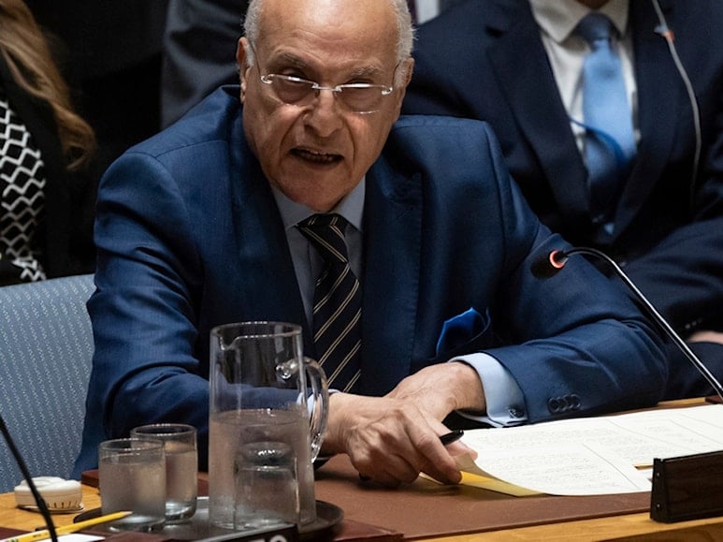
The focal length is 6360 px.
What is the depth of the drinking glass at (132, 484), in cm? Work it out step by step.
Opposite edges: (130, 438), (130, 530)
Real size ≈ 9.1 cm
Size in the image = 530 - 438 = 92 px
Distance = focal length * real size / size in the image = 6360 * 9.1 / 92 = 629.1 cm
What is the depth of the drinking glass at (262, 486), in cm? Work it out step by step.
Opposite edges: (266, 440), (266, 527)
Real size ≈ 8.6 cm
Size in the image = 527 - 440 = 87 px
Distance = focal length * real size / size in the image = 6360 * 8.6 / 87 = 628.7 cm
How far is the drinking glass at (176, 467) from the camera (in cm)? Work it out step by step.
Opposite edges: (153, 424), (191, 517)
Real size ≈ 10.0 cm
Size in the image = sqrt((191 - 153)^2 + (517 - 424)^2) = 100 px
Distance = focal length * real size / size in the image = 6360 * 10.0 / 100 = 636.0 cm
